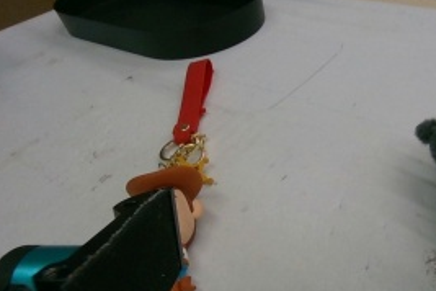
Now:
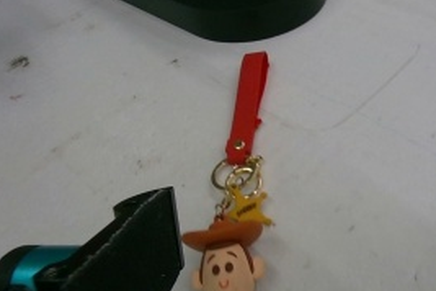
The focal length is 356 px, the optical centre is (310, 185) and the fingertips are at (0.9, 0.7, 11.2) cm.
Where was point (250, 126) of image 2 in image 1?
[195, 114]
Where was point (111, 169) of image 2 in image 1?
[68, 161]
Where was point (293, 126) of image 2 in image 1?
[234, 112]
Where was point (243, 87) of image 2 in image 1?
[188, 87]
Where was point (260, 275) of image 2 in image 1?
[199, 215]
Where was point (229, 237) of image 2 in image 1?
[171, 182]
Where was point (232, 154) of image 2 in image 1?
[179, 135]
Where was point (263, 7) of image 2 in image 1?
[206, 25]
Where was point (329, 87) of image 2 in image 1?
[265, 81]
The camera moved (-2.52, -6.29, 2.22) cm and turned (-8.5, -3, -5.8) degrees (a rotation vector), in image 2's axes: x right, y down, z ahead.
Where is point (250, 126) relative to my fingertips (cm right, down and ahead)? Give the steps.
In image 1: (195, 114)
Lens distortion: small
Without the rotation = (195, 114) rotated by (8.5, 3, 5.8) degrees = (221, 48)
Parallax in y = 48 − 126 = -78 px
Pixels from centre = 48 − 185 = -137 px
Depth = (focal length × move down − pixels from centre × move ahead) / parallax = (356 × (-6.29) − (-137) × 2.22) / (-78) = (-2239.24 − (-304.14)) / (-78) = -1935.1 / (-78) = 24.8 cm
Right of the camera = (x − centre x) × depth / focal length = (250 − 310) × 24.8 / 356 = -4.2 cm
Down from the camera = (y − centre y) × depth / focal length = (126 − 185) × 24.8 / 356 = -4.1 cm
Offset = (right, down, depth) − fingertips = (-4.2, -4.1, 24.8) − (0.9, 0.7, 11.2) = (-5.1, -4.8, 13.6) cm
Between the fingers? no
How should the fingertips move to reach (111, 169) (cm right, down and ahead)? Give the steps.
In image 1: (68, 161)
Lens distortion: small
Without the rotation = (68, 161) rotated by (8.5, 3, 5.8) degrees = (95, 85)
Parallax in y = 85 − 169 = -84 px
Pixels from centre = 85 − 185 = -100 px
Depth = (focal length × move down − pixels from centre × move ahead) / parallax = (356 × (-6.29) − (-100) × 2.22) / (-84) = (-2239.24 − (-222)) / (-84) = -2017.24 / (-84) = 24.0 cm
Right of the camera = (x − centre x) × depth / focal length = (111 − 310) × 24.0 / 356 = -13.4 cm
Down from the camera = (y − centre y) × depth / focal length = (169 − 185) × 24.0 / 356 = -1.1 cm
Offset = (right, down, depth) − fingertips = (-13.4, -1.1, 24.0) − (0.9, 0.7, 11.2) = (-14.3, -1.8, 12.8) cm
Between the fingers? no
